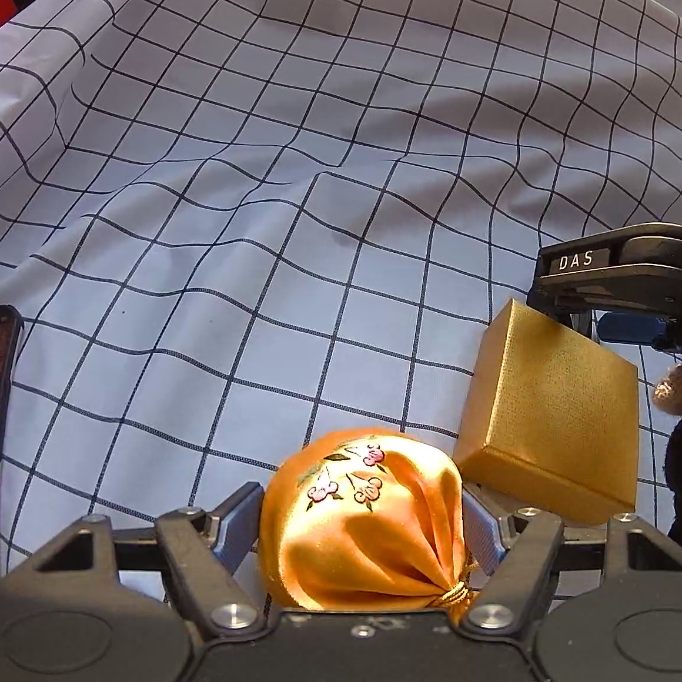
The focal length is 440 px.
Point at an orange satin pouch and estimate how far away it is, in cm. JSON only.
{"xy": [361, 511], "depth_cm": 11.9}
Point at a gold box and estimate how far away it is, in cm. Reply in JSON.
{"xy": [548, 432], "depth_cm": 17.8}
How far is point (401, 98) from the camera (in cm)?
28.7
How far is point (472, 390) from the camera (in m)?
0.213
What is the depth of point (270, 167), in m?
0.259
